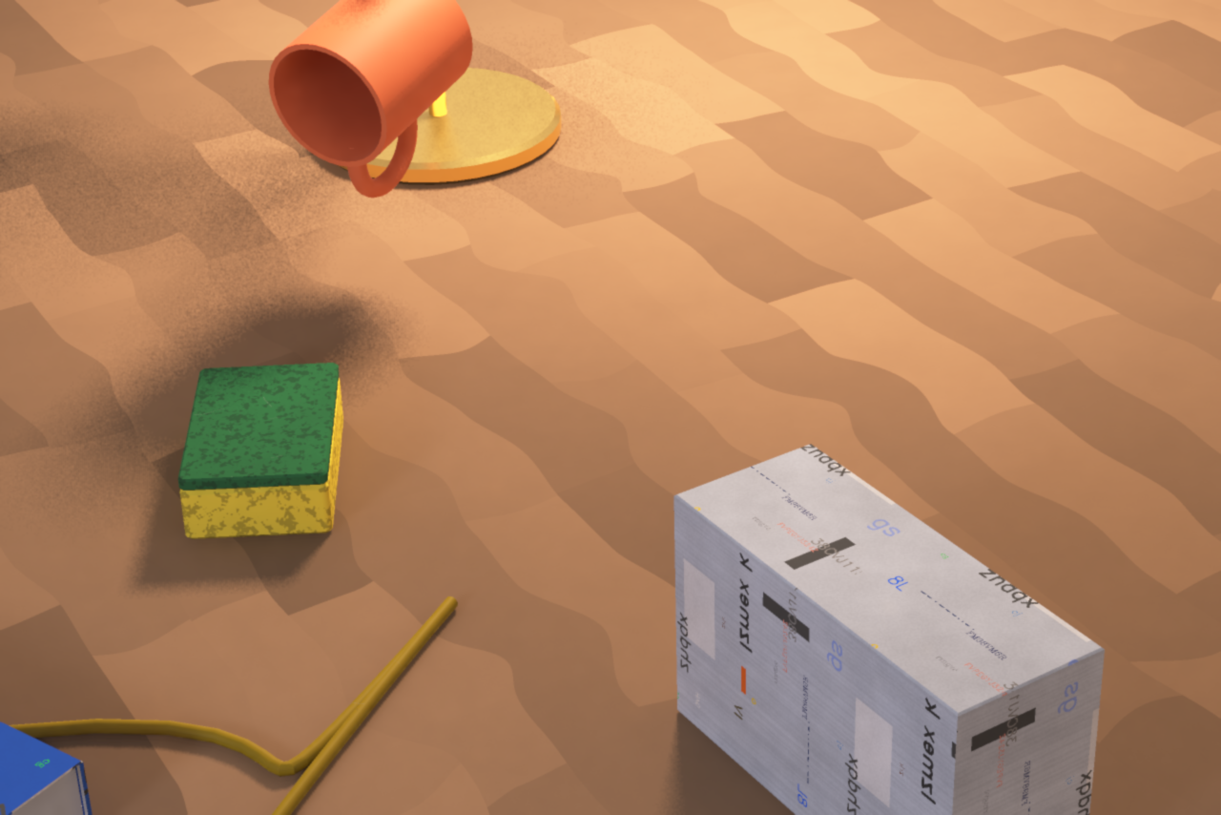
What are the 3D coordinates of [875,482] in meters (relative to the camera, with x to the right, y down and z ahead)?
(0.120, 0.034, 1.118)

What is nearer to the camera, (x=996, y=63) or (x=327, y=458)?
(x=327, y=458)

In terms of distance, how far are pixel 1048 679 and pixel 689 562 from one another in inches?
6.36

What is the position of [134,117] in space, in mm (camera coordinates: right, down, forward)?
(-290, -176, 1498)

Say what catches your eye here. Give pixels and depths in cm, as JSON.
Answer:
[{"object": "box", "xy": [872, 655], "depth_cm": 83.8}]

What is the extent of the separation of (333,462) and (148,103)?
0.484 m

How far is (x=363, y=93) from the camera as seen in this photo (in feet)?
4.167

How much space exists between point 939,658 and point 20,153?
0.812m

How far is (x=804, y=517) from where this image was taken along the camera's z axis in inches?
35.76

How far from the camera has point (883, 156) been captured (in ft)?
4.663

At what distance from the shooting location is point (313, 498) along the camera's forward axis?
1083mm

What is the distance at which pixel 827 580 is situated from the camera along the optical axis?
0.873m

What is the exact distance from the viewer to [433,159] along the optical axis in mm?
1400

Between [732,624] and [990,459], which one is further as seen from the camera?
[990,459]

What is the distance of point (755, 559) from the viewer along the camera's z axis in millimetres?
887

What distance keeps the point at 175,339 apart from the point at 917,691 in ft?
1.823

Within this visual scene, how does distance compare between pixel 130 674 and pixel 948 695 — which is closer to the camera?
pixel 948 695

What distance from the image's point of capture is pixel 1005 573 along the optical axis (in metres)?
1.053
